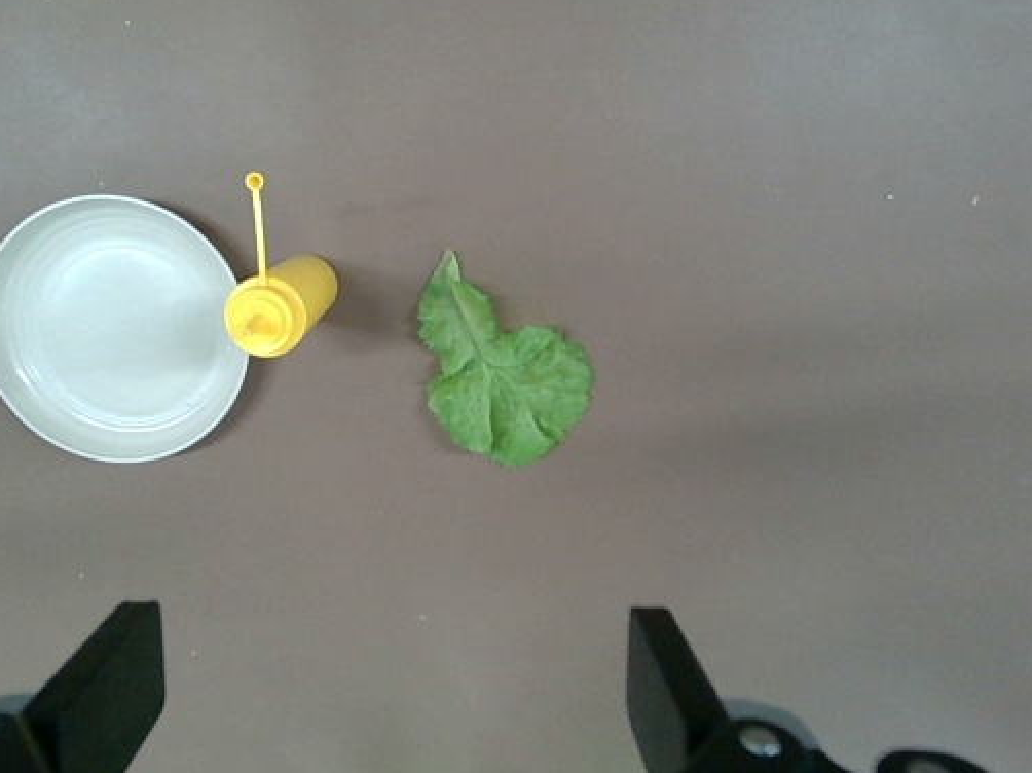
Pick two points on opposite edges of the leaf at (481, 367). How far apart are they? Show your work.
Actual size ≈ 14.1 cm
Opposite edges: (420, 323), (568, 430)
Apparent size = √((568 - 420)² + (430 - 323)²) = 183 px
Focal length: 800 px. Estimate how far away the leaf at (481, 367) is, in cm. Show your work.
Depth = focal length · actual size / apparent size = 800 · 14.1 / 183 = 61.6 cm
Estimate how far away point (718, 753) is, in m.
0.10
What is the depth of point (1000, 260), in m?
0.59
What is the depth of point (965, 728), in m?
0.67
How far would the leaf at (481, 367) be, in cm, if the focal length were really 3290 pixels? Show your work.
Depth = focal length · actual size / apparent size = 3290 · 14.1 / 183 = 253.5 cm
